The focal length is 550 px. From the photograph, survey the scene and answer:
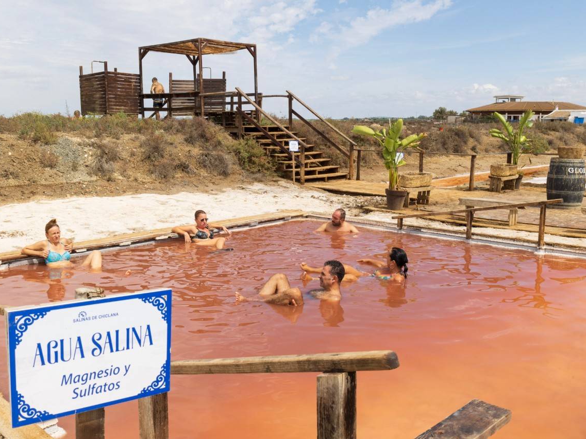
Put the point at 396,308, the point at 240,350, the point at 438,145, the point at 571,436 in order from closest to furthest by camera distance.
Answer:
the point at 571,436 < the point at 240,350 < the point at 396,308 < the point at 438,145

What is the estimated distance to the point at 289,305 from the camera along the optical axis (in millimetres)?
6583

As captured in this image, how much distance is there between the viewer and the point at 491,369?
4.88m

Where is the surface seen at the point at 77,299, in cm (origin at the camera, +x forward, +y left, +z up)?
(215, 84, -31)

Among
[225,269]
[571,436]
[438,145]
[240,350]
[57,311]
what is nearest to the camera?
[57,311]

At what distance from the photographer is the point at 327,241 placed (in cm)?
1008

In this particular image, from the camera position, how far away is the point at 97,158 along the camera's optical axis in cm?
1507

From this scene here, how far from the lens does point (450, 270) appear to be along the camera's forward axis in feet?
26.6

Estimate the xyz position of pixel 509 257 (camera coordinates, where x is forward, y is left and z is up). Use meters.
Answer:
(8.64, -3.40, -0.60)

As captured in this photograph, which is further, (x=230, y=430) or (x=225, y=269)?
(x=225, y=269)

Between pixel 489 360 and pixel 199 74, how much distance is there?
15.6 meters

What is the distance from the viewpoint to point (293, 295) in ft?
21.3

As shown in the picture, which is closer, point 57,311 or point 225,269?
point 57,311

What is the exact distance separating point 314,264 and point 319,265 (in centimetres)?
10

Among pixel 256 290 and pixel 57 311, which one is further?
pixel 256 290

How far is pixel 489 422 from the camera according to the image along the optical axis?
1.94 m

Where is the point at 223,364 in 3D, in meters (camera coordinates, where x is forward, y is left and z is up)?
(2.44, 0.31, -0.64)

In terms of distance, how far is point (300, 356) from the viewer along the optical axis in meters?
2.27

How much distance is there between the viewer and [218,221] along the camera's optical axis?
36.5 ft

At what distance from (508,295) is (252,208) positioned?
739 centimetres

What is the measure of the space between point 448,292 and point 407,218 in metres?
4.57

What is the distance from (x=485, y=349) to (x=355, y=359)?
147 inches

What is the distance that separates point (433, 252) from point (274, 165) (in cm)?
950
